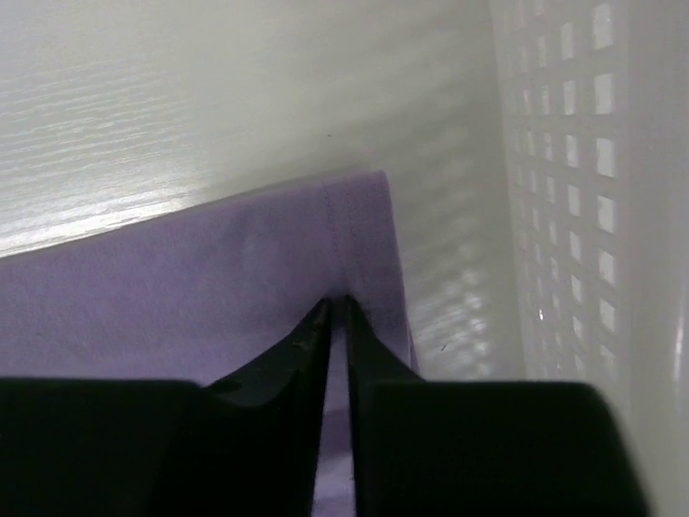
- How much is the distance from the spot at pixel (602, 308) to the spot at pixel (171, 239)? In inches, please. No need to be exact. Digits only.
= 7
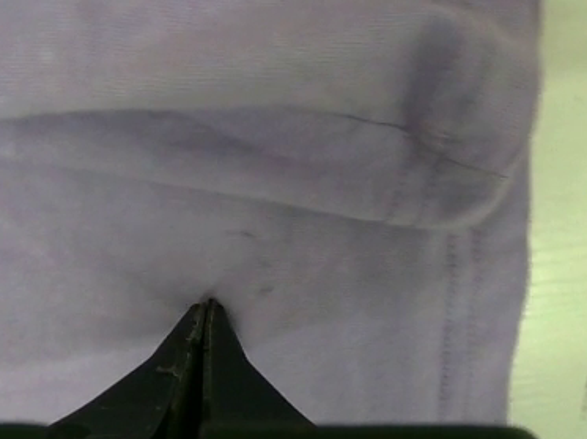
- How much is the distance from the spot at pixel (493, 343) to the spot at pixel (381, 118)? In inches, please. No need to be exact. Digits only.
= 3
